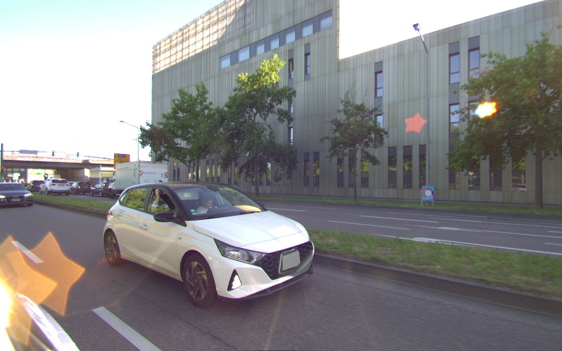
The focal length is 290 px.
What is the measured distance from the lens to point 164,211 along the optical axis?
18.7ft

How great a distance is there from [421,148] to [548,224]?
14.8 m

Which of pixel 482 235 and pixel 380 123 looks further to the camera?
pixel 380 123

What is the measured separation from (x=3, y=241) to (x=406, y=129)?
1031 inches

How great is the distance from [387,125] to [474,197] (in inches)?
350

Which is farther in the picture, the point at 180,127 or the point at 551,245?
the point at 180,127

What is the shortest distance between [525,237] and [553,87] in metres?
10.7

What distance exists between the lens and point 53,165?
7589 cm

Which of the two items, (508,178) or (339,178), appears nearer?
(508,178)

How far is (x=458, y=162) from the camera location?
1656cm

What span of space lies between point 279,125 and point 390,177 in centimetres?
1434

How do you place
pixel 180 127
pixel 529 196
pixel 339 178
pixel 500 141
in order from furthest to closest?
pixel 180 127 → pixel 339 178 → pixel 529 196 → pixel 500 141

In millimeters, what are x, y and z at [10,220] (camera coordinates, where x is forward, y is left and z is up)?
(11527, 10482, -1749)

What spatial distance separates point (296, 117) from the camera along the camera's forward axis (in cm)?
3323

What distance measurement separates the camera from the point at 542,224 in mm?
10680

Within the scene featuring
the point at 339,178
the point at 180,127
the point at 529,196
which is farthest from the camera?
the point at 180,127

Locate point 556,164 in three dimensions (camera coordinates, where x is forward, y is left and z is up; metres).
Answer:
(19.18, -18.39, 0.65)

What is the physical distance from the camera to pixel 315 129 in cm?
3151

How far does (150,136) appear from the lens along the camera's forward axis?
126 ft

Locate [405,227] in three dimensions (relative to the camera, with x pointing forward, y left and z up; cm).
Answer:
(920, -407, -163)

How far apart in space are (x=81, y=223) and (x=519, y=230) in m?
14.3

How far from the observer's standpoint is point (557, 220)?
12296mm

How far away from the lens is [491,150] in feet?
58.7
